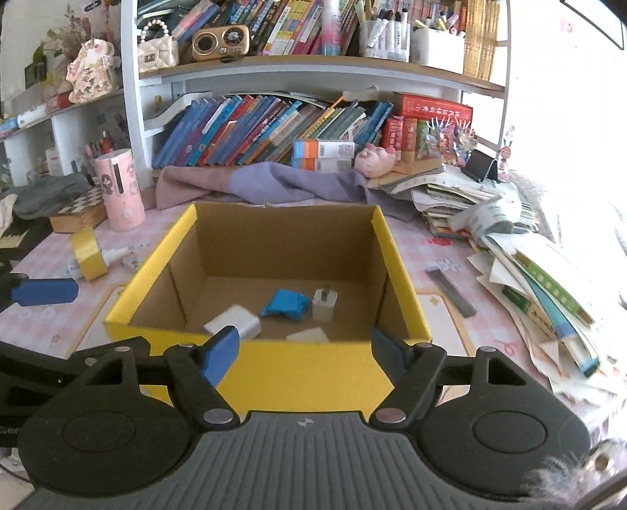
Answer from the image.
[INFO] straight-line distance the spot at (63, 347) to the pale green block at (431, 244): not in view
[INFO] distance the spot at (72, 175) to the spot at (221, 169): 20.6 inches
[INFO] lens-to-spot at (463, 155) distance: 25.1 inches
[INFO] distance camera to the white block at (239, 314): 12.8 inches
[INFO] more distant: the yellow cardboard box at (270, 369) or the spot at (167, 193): the spot at (167, 193)
